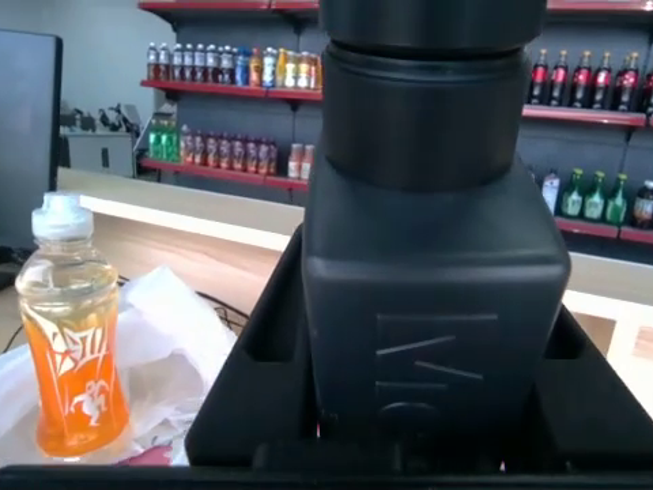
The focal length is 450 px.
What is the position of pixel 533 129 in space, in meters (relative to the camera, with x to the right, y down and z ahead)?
(0.852, -0.469, 1.747)

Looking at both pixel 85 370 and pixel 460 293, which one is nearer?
pixel 460 293

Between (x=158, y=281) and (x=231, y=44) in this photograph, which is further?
(x=231, y=44)

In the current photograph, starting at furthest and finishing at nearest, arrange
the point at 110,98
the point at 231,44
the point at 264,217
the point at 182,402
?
the point at 110,98 → the point at 231,44 → the point at 264,217 → the point at 182,402

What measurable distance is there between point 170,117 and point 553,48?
166.0cm

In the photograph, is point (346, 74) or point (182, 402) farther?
point (182, 402)

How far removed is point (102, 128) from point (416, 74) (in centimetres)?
416.8

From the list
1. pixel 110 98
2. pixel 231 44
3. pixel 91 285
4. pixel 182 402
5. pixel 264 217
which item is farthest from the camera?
pixel 110 98

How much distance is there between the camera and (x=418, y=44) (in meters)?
0.06

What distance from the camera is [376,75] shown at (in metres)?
0.06

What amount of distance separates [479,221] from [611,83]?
185.5 cm

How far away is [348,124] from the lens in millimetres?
68

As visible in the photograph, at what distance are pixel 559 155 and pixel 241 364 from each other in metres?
1.96

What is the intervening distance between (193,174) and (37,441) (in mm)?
1961

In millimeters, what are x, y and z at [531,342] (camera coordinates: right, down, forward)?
(30, 14, 63)

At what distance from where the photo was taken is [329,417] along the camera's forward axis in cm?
7.5

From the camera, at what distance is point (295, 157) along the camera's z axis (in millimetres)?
1992

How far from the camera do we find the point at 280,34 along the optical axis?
2151mm

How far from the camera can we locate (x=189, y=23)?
2.33 metres

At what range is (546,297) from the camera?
59 mm

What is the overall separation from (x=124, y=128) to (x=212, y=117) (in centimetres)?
179.5

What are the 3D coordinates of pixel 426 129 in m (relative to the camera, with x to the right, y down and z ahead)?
(0.015, -0.016, 0.063)

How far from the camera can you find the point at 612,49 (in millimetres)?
1563
